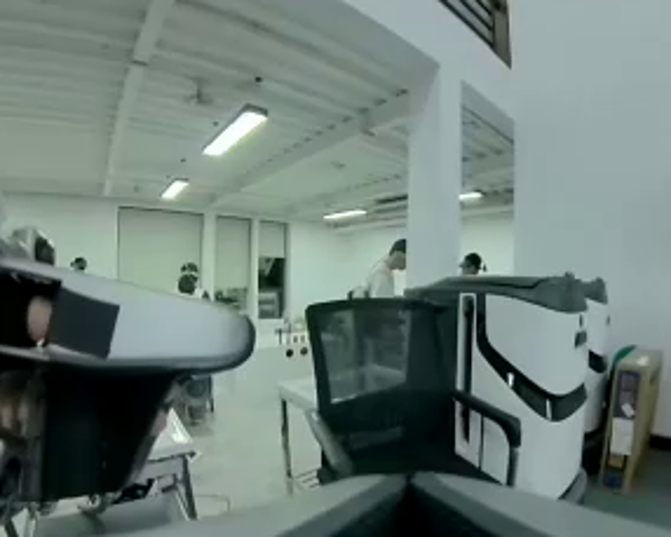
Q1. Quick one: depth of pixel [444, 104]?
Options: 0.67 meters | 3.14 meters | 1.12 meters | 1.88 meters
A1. 1.88 meters

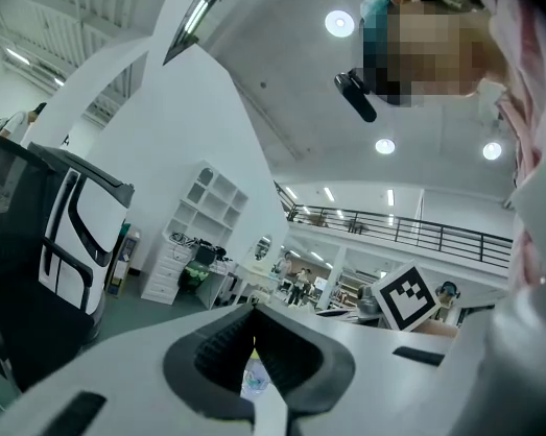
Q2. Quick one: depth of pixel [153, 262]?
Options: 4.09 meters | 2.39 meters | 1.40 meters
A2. 1.40 meters

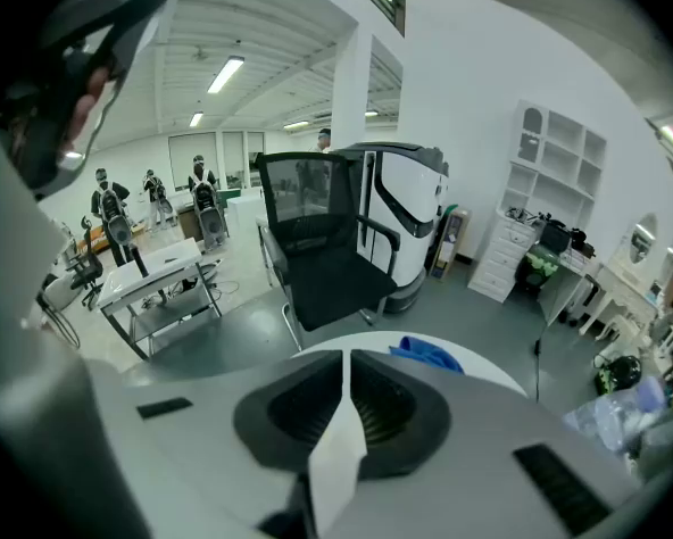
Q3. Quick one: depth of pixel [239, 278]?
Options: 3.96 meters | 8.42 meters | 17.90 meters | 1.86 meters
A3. 1.86 meters

